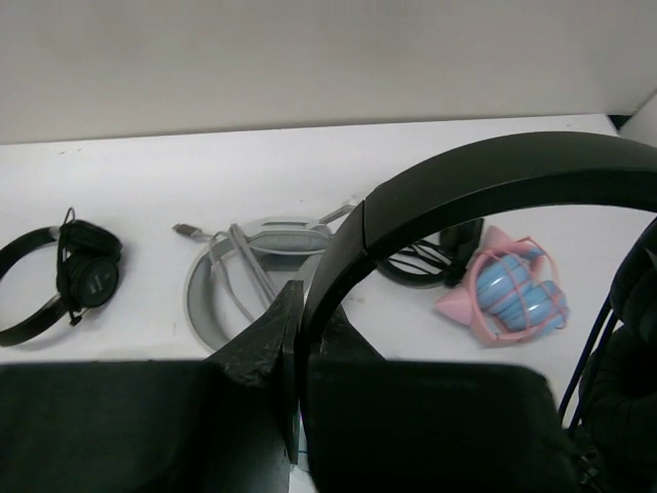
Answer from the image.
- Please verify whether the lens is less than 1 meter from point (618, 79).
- yes
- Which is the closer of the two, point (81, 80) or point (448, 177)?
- point (448, 177)
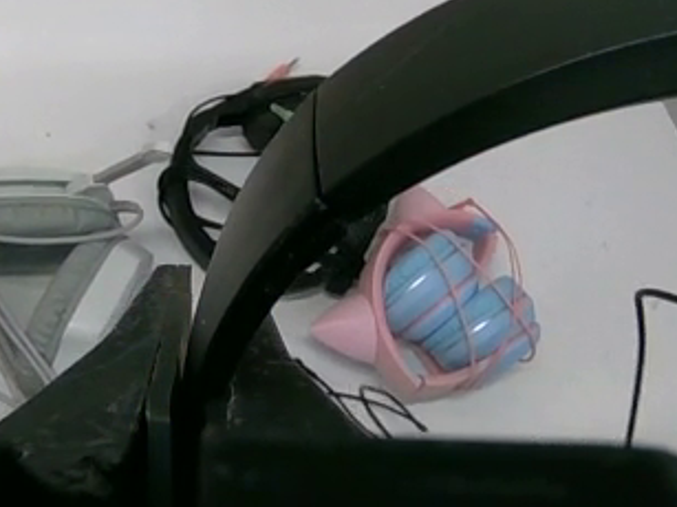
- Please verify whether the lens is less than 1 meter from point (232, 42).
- yes
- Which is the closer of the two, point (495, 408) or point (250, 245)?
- point (250, 245)
